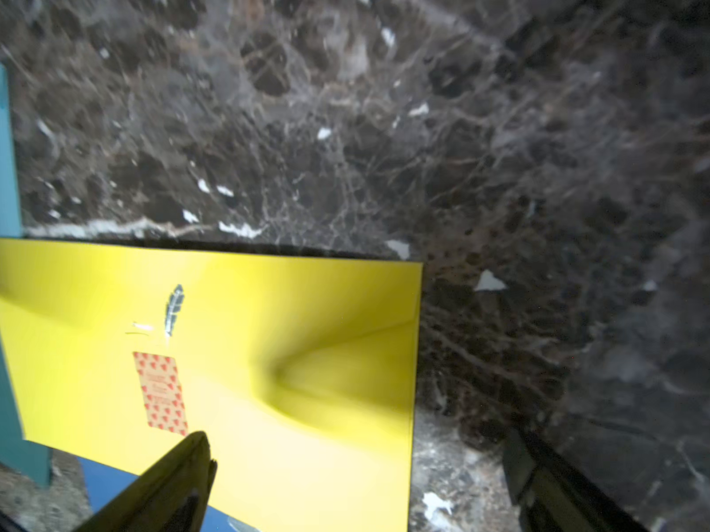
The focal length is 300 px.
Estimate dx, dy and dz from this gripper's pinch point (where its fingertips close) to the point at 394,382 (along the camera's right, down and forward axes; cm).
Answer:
(1.2, -1.5, 0.8)

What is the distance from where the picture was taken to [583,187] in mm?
77

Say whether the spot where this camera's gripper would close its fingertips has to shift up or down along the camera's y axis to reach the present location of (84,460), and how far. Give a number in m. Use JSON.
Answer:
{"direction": "down", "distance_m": 0.050}

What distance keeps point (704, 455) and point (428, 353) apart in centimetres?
7.7

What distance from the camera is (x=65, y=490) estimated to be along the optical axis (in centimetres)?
18.1

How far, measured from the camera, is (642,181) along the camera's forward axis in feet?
0.241

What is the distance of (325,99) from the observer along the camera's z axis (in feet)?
0.302

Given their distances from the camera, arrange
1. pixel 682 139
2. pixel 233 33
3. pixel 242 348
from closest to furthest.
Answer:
1. pixel 682 139
2. pixel 233 33
3. pixel 242 348

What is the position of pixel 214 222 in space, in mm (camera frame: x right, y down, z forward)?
(-52, -15, 112)

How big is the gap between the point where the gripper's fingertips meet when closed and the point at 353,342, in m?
0.029

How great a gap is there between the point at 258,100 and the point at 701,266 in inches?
5.11

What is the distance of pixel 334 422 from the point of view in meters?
0.112

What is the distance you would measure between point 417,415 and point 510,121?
0.294ft

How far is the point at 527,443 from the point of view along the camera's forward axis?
3.23 inches

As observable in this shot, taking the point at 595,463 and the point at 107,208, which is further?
the point at 107,208

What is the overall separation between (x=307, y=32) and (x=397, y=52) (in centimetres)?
2.8

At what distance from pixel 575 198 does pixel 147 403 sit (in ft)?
0.605

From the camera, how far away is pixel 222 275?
11.4cm

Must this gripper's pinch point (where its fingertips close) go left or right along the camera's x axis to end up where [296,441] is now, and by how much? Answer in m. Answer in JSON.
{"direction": "left", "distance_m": 0.025}

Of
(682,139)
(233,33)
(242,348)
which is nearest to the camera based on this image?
(682,139)

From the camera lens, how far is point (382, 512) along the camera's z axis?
0.373 ft

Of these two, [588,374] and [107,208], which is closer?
[588,374]

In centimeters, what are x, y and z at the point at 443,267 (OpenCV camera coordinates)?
(2.7, 0.1, 9.1)

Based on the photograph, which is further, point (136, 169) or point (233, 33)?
point (136, 169)

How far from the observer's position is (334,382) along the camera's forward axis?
109 millimetres

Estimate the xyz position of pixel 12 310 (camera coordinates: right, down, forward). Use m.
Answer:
(-0.178, 0.022, 0.156)

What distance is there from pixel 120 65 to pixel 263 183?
69 mm
